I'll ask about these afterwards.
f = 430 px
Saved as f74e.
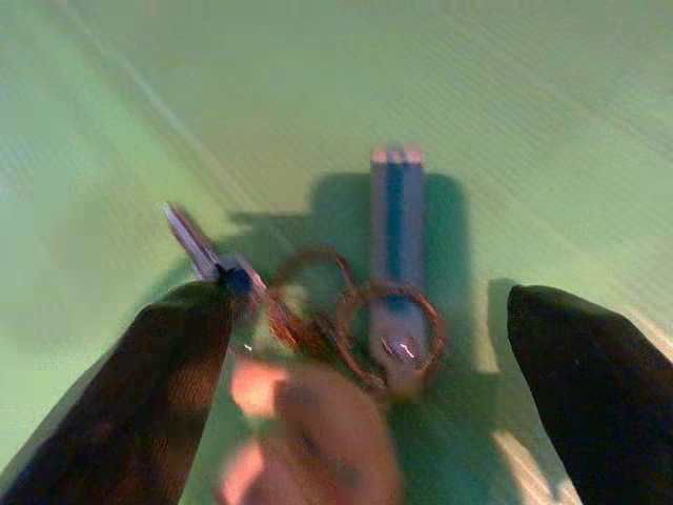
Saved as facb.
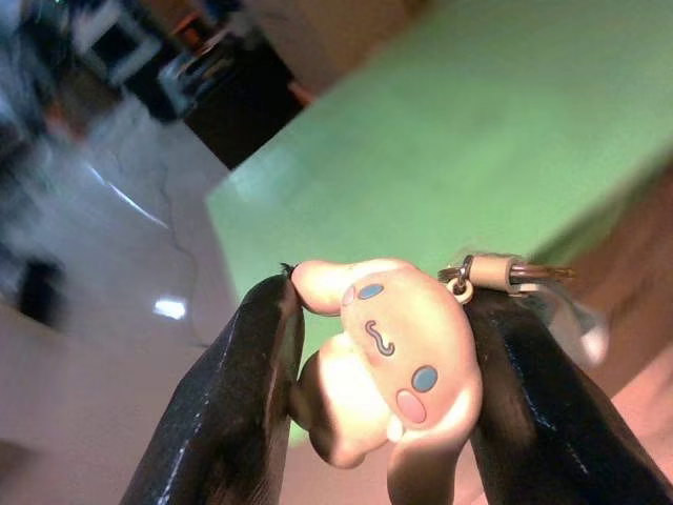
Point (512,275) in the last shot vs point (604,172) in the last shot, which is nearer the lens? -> point (512,275) in the last shot
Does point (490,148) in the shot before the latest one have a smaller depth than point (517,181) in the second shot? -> yes
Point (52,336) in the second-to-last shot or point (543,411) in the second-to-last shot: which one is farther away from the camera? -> point (52,336) in the second-to-last shot
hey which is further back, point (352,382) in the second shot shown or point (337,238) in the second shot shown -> point (337,238) in the second shot shown
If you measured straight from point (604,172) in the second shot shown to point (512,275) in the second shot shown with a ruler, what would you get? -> about 11.8 inches
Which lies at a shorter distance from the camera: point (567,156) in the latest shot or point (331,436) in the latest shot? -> point (331,436) in the latest shot
